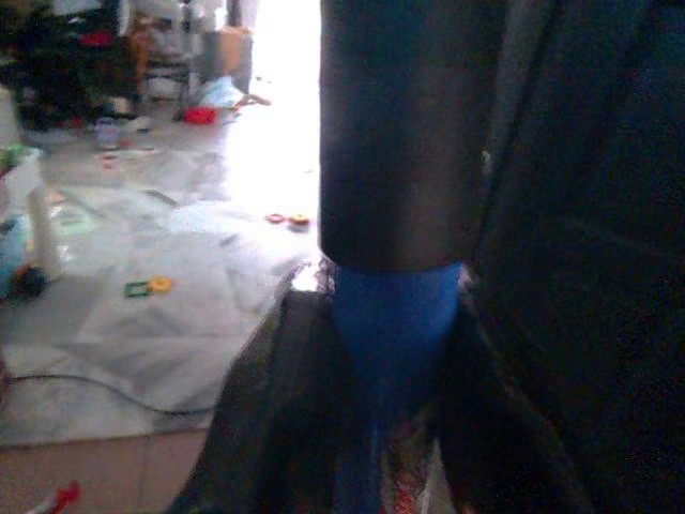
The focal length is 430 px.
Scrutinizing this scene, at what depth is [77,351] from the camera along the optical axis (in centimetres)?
109.2

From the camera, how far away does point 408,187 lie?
0.059 meters

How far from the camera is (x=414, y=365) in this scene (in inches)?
2.78

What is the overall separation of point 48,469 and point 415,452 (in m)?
1.038

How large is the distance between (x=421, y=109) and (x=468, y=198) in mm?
15

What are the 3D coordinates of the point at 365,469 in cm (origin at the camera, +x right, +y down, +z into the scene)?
(0.4, 4.0, 7.8)

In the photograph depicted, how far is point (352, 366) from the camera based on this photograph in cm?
7.1

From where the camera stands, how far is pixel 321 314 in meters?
0.071

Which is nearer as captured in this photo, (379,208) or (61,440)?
(379,208)

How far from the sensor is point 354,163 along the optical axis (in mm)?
60

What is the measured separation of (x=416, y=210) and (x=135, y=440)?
1045 millimetres

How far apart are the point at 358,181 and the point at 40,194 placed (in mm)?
1399

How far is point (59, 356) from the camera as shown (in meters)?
1.071

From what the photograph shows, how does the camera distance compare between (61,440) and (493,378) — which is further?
(61,440)

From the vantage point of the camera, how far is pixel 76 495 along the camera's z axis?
81.1cm

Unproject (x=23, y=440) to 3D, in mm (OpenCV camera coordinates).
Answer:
(-644, 387, 881)

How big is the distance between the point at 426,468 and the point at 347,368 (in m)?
0.029

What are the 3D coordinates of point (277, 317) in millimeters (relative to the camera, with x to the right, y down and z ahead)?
(-11, 11, 73)

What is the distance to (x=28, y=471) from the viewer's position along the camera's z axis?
2.745 ft
